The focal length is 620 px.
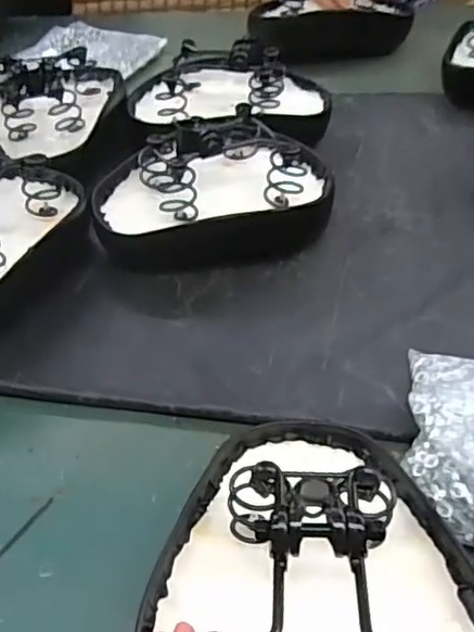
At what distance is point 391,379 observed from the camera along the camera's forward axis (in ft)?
1.99

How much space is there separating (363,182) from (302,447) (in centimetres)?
46.1

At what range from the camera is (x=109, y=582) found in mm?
461

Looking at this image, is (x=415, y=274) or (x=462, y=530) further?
(x=415, y=274)

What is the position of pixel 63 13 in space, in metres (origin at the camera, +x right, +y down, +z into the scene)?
(-0.438, -0.741, 1.581)

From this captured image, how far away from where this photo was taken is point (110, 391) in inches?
23.43

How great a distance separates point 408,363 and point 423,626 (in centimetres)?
27.5

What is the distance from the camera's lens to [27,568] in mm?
467

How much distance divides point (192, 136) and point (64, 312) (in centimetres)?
23.6

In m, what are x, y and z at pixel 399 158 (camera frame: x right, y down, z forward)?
(0.213, -0.207, 0.900)

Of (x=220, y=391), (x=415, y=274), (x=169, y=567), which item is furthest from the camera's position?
(x=415, y=274)

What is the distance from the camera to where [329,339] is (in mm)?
646

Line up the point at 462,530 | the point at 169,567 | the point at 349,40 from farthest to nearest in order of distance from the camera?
the point at 349,40, the point at 462,530, the point at 169,567

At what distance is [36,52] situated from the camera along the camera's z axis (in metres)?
1.13

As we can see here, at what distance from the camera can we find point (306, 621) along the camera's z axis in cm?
39.4

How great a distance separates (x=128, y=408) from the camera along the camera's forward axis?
587 mm

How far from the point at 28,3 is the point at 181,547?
148.2 centimetres

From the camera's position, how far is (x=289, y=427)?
51.3 cm

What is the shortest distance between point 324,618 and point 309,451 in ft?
0.45

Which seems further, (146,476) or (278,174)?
(278,174)

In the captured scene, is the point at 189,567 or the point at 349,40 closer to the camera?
the point at 189,567

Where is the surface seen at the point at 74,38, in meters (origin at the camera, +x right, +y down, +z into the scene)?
(-0.309, -0.511, 1.187)

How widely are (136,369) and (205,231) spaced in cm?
19.4
